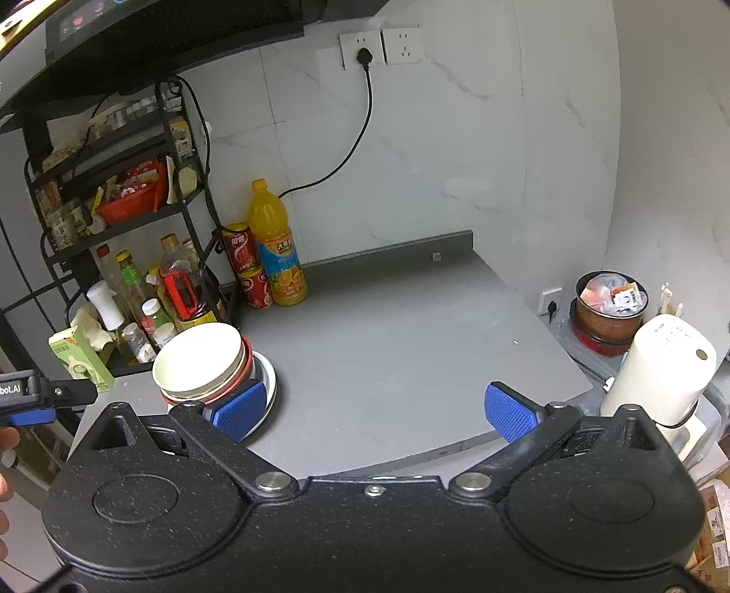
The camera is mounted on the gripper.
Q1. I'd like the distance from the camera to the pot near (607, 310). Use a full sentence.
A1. In camera coordinates, the pot near (607, 310) has a depth of 711 millimetres.

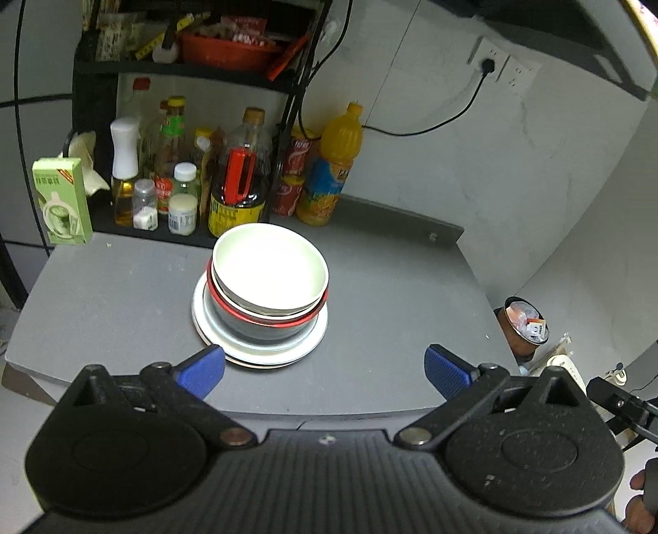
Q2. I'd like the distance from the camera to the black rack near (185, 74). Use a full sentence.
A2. In camera coordinates, the black rack near (185, 74) has a depth of 325 millimetres.

